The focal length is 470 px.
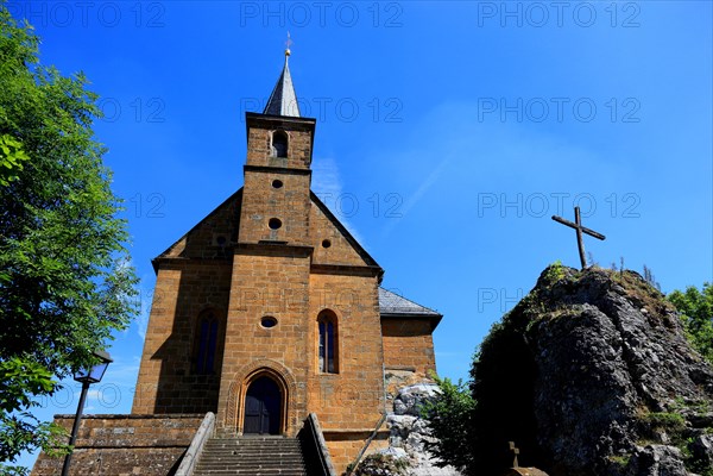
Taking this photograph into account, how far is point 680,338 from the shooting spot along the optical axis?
1322 cm

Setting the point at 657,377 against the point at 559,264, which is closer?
the point at 657,377

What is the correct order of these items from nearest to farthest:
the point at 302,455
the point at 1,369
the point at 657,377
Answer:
the point at 1,369, the point at 657,377, the point at 302,455

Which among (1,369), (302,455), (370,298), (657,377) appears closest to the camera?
(1,369)

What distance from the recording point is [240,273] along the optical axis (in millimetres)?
19250

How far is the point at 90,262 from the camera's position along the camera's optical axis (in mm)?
11797

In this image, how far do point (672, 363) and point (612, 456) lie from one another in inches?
140

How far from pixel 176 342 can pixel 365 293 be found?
8.10m

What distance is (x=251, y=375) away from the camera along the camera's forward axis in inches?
685

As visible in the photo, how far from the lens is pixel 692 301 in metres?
30.1

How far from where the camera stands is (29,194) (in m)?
11.7

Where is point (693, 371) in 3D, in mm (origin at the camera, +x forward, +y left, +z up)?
(12266, -8796, -3490)

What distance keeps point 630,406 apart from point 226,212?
17487mm

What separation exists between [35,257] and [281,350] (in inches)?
373

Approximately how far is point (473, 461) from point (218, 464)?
7.43 metres

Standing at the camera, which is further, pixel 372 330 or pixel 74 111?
pixel 372 330

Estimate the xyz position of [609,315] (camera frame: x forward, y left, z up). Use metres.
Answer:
(13.00, -6.99, -2.15)

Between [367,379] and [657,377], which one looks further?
[367,379]

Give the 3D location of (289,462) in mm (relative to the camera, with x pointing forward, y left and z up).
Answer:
(13781, 1970, -6571)

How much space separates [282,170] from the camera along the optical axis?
22234mm

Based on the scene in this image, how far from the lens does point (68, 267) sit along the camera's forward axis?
11117 mm

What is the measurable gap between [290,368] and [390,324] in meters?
7.68

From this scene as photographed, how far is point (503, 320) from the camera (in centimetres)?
1566
